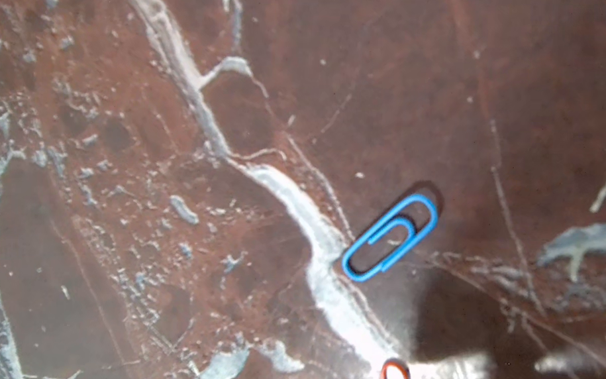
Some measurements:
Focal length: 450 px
The actual distance between pixel 538,348 and pixel 520,91 is close to 4.9 cm.
The camera sees pixel 382,294 at a depth of 10.3 cm.
The distance from the camera to pixel 520,91 is 7.3 cm.
